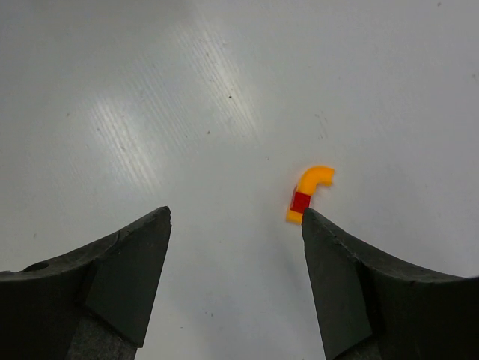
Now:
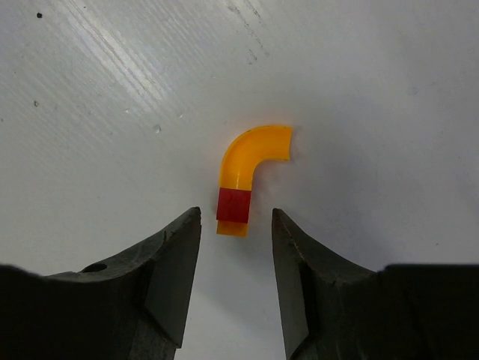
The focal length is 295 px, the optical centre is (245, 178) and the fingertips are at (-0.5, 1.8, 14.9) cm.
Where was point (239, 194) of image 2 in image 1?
[306, 197]
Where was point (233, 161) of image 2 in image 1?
[305, 179]
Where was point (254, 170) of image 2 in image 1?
[315, 186]
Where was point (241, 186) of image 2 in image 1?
[308, 192]
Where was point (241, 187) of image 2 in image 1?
[307, 193]
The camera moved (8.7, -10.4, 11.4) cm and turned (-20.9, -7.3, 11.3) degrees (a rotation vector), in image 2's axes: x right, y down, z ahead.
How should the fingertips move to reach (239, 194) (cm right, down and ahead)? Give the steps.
In image 1: (306, 197)
Lens distortion: small
Corrected for the turn = (306, 197) rotated by (20.9, 7.3, -11.3) degrees = (343, 68)
Shift in y = 68 - 194 = -126 px
Pixels from centre = 68 - 178 = -110 px
Depth = (focal length × move down - pixels from centre × move ahead) / shift = (295 × (-10.4) - (-110) × 11.4) / (-126) = (-3068 - (-1254)) / (-126) = -1814 / (-126) = 14.4 cm
Right of the camera = (x - centre x) × depth / focal length = (239 - 245) × 14.4 / 295 = -0.3 cm
Down from the camera = (y - centre y) × depth / focal length = (194 - 178) × 14.4 / 295 = 0.8 cm
Offset = (right, down, depth) - fingertips = (-0.3, 0.8, 14.4) - (-0.5, 1.8, 14.9) = (0.2, -1.0, -0.5) cm
Between the fingers? maybe
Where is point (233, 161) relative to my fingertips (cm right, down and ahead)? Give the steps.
In image 1: (305, 179)
Lens distortion: small
Corrected for the turn = (305, 179) rotated by (20.9, 7.3, -11.3) degrees = (339, 47)
Shift in y = 47 - 161 = -114 px
Pixels from centre = 47 - 178 = -131 px
Depth = (focal length × move down - pixels from centre × move ahead) / shift = (295 × (-10.4) - (-131) × 11.4) / (-114) = (-3068 - (-1493.4)) / (-114) = -1574.6 / (-114) = 13.8 cm
Right of the camera = (x - centre x) × depth / focal length = (233 - 245) × 13.8 / 295 = -0.6 cm
Down from the camera = (y - centre y) × depth / focal length = (161 - 178) × 13.8 / 295 = -0.8 cm
Offset = (right, down, depth) - fingertips = (-0.6, -0.8, 13.8) - (-0.5, 1.8, 14.9) = (-0.1, -2.6, -1.1) cm
Between the fingers? no
